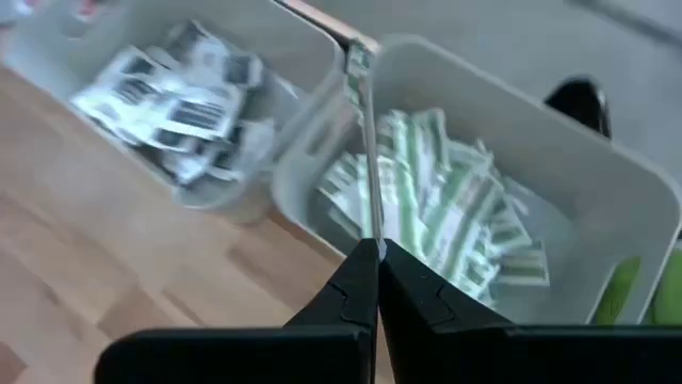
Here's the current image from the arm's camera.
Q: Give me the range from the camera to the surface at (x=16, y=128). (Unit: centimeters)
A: 29.5 centimeters
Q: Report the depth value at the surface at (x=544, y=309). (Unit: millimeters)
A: 231 millimeters
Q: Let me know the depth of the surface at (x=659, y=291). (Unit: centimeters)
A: 17.1 centimeters
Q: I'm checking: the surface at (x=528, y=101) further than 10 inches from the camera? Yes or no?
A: no
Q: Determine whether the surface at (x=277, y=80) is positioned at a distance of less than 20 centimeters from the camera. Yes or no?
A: no
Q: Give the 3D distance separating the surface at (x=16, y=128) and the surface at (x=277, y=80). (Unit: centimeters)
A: 22.8 centimeters
